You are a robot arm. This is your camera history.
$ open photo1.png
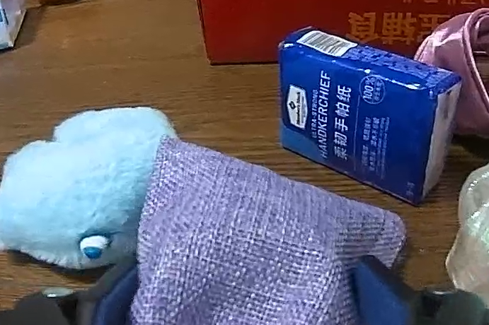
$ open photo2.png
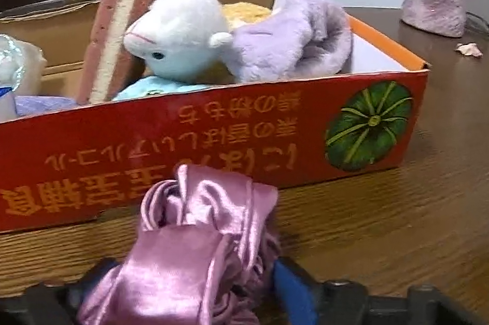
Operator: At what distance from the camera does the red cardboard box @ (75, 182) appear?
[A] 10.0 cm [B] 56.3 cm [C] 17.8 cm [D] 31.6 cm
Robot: [C]
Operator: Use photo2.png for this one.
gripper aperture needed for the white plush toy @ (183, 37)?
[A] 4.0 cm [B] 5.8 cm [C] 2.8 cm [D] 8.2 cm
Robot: [B]
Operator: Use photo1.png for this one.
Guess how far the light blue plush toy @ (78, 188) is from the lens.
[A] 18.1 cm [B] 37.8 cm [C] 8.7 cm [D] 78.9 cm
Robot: [A]
